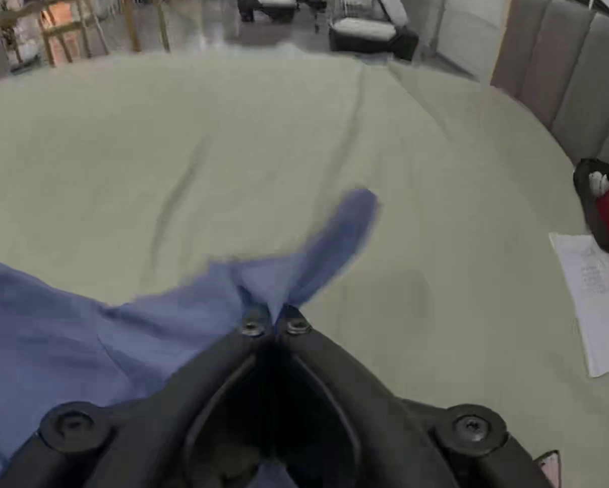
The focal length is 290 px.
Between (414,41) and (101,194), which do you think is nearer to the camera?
(101,194)

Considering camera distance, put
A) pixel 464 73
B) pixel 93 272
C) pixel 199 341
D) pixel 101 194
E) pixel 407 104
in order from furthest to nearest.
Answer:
pixel 464 73 > pixel 407 104 > pixel 101 194 > pixel 93 272 > pixel 199 341

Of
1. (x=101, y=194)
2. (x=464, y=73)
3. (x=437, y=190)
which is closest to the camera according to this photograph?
(x=101, y=194)

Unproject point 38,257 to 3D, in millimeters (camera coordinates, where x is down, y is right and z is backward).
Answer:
(32, -292, -228)

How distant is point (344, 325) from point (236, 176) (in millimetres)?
215

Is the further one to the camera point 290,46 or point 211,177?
point 290,46

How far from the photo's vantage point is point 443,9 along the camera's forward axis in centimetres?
199.1

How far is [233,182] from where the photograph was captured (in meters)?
0.33

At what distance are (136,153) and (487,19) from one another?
2.77m

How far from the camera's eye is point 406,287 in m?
0.27

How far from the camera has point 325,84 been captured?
0.54 m

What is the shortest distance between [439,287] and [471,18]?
283.0cm

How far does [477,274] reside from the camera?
28.3cm

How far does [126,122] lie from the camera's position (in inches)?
15.62

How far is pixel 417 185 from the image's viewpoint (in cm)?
36.1

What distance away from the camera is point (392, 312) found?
0.830 feet

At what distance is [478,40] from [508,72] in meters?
1.92

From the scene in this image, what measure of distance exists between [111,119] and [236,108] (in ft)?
0.77

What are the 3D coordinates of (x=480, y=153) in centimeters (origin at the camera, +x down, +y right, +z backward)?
(-14.4, 31.6, -43.1)

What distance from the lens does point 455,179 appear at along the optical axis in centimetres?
37.6

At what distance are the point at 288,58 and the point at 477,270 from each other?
0.66m

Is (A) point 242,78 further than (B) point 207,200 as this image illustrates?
Yes

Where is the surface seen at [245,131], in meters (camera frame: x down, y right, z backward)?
(-0.168, -0.089, -0.401)
